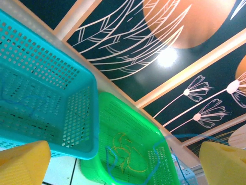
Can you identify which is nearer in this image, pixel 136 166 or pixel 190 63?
pixel 190 63

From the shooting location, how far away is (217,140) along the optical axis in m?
0.719

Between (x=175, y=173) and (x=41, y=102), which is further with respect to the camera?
(x=175, y=173)

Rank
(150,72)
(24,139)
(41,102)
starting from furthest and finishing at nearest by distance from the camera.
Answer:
(150,72), (41,102), (24,139)

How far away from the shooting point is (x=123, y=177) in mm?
460

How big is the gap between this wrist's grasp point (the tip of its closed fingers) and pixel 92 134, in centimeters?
24.5

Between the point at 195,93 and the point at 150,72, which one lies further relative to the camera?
the point at 195,93

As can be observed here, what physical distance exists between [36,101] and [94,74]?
0.615ft

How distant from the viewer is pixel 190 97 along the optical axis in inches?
21.92

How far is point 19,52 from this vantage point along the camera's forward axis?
1.187 ft

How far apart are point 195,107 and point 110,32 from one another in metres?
0.420

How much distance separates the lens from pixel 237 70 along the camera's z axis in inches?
19.22

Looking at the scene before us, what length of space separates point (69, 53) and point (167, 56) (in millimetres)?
294

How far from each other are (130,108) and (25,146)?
0.465m

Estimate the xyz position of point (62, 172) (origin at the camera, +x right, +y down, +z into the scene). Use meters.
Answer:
(-0.131, 0.174, 0.331)

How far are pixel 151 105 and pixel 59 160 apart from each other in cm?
36.5

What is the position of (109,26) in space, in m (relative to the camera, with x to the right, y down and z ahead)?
(-0.034, -0.178, 0.406)

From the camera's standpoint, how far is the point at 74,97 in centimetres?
43.9

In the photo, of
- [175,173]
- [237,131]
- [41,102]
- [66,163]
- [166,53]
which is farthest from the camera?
[237,131]

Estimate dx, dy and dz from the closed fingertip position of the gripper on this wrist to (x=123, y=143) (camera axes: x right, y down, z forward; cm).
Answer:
(0.5, 14.8, 45.4)

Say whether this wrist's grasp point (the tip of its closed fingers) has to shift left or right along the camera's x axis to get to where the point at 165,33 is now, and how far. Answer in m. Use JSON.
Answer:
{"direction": "right", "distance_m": 0.119}

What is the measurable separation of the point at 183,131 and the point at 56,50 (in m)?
0.599

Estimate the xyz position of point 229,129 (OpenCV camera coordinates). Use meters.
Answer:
(0.480, 0.163, 0.672)

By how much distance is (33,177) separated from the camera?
0.258 ft

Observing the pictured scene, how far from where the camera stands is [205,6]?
0.378 meters

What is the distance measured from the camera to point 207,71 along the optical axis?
0.491 m

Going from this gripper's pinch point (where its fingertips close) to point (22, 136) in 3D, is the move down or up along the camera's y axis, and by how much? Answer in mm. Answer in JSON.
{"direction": "down", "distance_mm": 26}
